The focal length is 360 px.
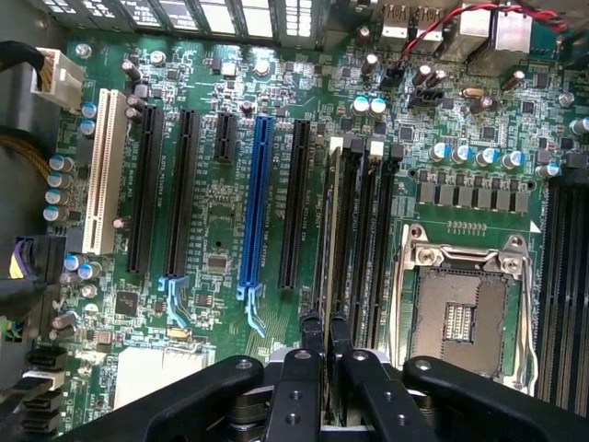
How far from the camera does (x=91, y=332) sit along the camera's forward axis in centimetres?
19.7

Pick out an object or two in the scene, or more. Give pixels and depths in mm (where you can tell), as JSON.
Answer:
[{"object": "ram", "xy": [330, 231]}, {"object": "empty processor socket", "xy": [461, 318], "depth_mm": 195}]

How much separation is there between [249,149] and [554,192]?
0.167 meters

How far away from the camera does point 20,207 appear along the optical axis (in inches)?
7.28

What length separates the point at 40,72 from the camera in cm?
16.6

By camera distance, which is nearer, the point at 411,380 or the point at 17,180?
the point at 411,380

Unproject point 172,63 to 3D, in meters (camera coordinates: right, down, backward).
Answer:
(-0.068, -0.090, -0.200)

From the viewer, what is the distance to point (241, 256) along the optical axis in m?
0.190

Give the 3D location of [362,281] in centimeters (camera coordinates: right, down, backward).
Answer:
(3.7, 3.0, -19.4)

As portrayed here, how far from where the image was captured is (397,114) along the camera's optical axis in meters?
0.200

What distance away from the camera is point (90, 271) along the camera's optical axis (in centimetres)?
19.0

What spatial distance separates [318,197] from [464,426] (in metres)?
0.129

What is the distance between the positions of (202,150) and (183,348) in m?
0.109

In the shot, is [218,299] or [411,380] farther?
[218,299]

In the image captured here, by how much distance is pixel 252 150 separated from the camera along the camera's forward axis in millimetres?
190

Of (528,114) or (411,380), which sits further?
(528,114)

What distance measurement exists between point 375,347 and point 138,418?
0.142m

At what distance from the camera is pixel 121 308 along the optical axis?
197mm
